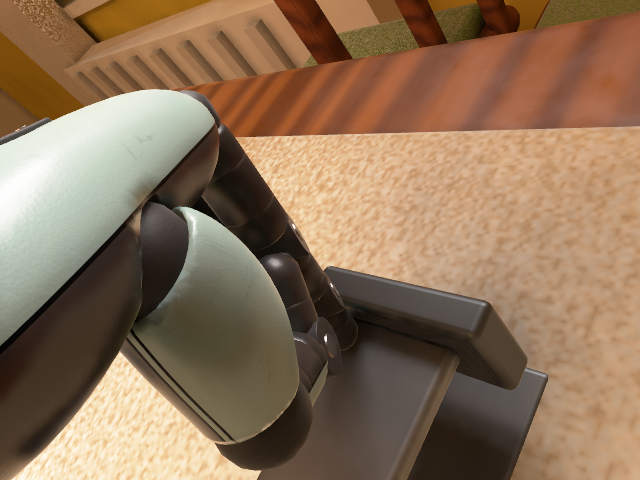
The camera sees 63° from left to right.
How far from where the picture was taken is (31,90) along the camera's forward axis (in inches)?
135.28

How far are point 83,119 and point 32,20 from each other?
2.452 m

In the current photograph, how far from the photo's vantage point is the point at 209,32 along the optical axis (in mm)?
1504

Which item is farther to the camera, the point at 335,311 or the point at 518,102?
the point at 518,102

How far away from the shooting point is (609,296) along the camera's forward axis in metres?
0.196

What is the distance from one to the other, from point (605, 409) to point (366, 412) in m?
0.081

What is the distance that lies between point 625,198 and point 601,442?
0.331ft

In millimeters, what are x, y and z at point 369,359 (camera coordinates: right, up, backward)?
(17, -40, -178)

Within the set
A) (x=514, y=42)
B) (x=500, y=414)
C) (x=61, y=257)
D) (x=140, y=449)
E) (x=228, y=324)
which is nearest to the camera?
(x=61, y=257)

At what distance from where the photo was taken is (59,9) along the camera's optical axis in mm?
2167

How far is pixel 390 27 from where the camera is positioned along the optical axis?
2.953 ft

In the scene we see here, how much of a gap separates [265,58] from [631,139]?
1.301 m

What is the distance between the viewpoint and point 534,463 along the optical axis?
0.177 meters

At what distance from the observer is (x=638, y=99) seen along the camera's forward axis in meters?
0.258

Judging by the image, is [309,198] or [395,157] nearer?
[395,157]

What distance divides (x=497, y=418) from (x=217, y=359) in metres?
0.137

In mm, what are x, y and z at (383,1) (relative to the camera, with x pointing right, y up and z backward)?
(138, 520, -1145)

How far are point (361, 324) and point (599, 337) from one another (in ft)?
0.283

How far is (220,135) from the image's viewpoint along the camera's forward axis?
0.138 m

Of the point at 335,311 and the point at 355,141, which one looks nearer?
the point at 335,311

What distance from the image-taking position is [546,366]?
0.637 feet

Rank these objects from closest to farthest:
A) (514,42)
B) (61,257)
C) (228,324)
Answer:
(61,257) → (228,324) → (514,42)

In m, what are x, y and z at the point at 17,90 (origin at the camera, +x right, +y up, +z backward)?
(-2.072, 1.024, -3.596)
